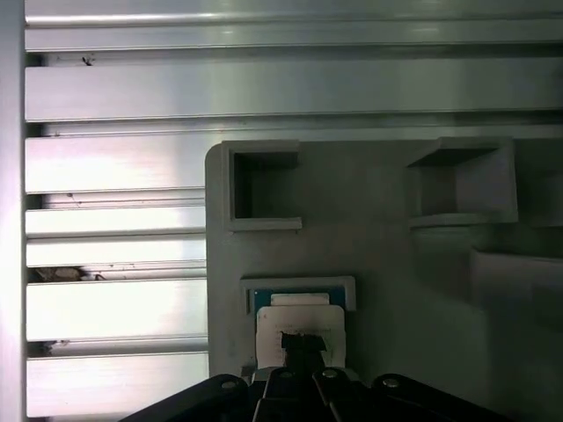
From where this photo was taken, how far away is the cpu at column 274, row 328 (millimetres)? Roughly 167 mm.
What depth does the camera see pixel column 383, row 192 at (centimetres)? Roughly 18.5 cm.
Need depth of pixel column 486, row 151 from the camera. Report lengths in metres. Roughly 0.156 m.
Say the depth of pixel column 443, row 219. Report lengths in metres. Roughly 0.154 m.
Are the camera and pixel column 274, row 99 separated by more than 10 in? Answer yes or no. No.
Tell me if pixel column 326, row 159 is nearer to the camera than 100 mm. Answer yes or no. No.
